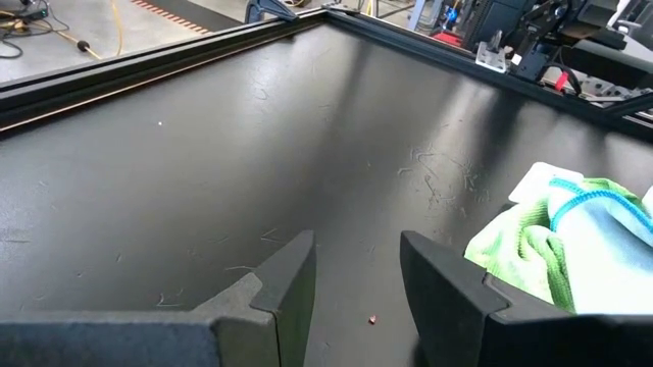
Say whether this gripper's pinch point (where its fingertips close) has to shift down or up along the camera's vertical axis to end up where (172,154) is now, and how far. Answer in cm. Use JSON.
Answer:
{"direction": "up", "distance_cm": 4.2}

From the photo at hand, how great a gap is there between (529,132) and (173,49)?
423 millimetres

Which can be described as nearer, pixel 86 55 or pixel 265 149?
pixel 265 149

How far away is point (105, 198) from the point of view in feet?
0.630

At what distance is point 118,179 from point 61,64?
221.9 centimetres

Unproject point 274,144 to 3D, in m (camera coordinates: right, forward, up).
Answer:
(-0.045, 0.272, 0.035)

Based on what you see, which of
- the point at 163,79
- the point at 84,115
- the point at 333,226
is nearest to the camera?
the point at 333,226

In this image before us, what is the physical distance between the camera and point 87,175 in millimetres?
202

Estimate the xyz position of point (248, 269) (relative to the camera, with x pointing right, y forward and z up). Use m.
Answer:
(-0.044, 0.178, -0.044)

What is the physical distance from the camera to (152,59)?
0.307 meters

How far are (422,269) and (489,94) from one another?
48.5 cm

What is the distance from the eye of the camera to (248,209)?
0.691 ft

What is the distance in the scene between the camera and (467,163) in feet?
1.040

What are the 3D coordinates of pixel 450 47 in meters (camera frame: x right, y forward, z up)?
(0.217, 0.588, 0.250)

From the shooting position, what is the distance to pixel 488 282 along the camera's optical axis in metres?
0.069

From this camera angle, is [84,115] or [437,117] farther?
[437,117]

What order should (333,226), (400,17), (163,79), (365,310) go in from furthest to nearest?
1. (400,17)
2. (163,79)
3. (333,226)
4. (365,310)

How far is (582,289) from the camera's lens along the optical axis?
0.176 m

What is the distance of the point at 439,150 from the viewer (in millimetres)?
324

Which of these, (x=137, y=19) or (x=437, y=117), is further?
(x=137, y=19)

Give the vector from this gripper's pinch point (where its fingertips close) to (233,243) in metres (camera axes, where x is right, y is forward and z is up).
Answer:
(-0.065, 0.079, -0.013)

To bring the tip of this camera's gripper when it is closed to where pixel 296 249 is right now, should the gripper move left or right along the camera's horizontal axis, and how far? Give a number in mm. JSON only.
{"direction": "left", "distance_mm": 19}

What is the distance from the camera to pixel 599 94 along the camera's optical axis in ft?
1.805

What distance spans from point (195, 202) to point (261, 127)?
0.103 metres

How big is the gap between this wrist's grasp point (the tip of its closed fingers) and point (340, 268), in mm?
87

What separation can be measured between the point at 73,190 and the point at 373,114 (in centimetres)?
26.7

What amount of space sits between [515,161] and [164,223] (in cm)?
33.1
